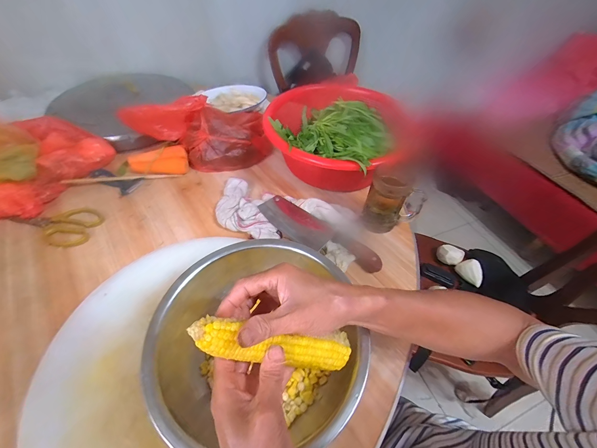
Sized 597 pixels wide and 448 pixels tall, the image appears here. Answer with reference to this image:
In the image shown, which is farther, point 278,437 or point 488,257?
point 488,257

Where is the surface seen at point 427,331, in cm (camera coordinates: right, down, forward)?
(15.4, 12.8, 31.6)

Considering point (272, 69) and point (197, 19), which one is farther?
point (272, 69)

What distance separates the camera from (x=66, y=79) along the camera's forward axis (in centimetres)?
93.8

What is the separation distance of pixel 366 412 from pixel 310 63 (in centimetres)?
127.1

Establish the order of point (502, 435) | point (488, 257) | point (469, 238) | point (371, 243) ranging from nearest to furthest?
point (502, 435), point (371, 243), point (488, 257), point (469, 238)

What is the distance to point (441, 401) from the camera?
3.279 ft

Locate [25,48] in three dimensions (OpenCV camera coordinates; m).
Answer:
(-0.876, -0.562, 0.849)

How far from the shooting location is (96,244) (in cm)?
55.4

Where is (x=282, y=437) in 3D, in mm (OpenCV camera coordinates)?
(-14, 185, 229)

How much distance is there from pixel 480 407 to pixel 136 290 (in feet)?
3.944

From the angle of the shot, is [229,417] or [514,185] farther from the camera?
[514,185]

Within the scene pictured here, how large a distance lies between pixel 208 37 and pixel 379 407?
1.231 m

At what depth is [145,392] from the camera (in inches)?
11.75

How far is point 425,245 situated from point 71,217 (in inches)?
39.77

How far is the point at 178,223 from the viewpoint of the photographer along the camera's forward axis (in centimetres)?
59.5

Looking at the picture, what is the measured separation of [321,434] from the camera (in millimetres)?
281

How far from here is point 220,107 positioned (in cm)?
86.3

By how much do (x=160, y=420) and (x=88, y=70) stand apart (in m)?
1.189

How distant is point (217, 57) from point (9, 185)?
2.633ft

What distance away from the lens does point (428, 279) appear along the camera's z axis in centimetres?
85.1

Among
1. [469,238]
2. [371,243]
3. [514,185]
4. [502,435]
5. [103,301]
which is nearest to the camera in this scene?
[502,435]

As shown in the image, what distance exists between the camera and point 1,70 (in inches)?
33.24
